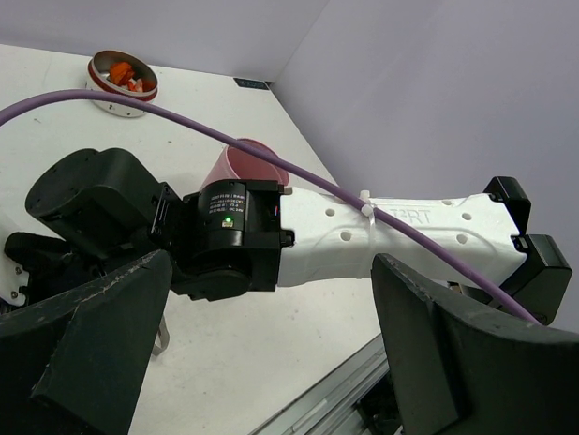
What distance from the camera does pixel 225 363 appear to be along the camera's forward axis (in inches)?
19.21

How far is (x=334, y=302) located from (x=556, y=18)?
61.6 centimetres

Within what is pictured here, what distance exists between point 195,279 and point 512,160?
0.693 metres

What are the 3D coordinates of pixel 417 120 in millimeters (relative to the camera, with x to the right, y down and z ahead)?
(282, -214, 814)

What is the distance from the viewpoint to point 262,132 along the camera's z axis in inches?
33.92

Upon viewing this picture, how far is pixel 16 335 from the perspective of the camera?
0.067 meters

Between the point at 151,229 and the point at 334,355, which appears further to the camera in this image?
the point at 334,355

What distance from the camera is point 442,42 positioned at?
75.4cm

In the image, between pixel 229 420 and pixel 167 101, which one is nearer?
pixel 229 420

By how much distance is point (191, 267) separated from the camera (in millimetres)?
250

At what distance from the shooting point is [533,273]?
0.259 m

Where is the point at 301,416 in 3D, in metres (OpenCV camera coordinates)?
(0.016, 0.277, 0.508)

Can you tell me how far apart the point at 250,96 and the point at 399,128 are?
0.374 m

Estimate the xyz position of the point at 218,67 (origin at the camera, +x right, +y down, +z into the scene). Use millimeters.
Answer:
(-173, -365, 893)

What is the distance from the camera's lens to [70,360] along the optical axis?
82 mm

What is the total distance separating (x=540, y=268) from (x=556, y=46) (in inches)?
22.77

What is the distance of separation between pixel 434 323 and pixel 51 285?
0.257m

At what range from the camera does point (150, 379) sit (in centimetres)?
42.5

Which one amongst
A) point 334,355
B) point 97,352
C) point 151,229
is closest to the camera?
point 97,352

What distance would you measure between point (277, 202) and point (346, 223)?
0.173 feet

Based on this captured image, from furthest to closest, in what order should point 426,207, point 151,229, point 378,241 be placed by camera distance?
1. point 426,207
2. point 378,241
3. point 151,229

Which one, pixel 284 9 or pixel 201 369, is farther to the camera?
pixel 284 9

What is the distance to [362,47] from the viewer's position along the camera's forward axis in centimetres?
86.6
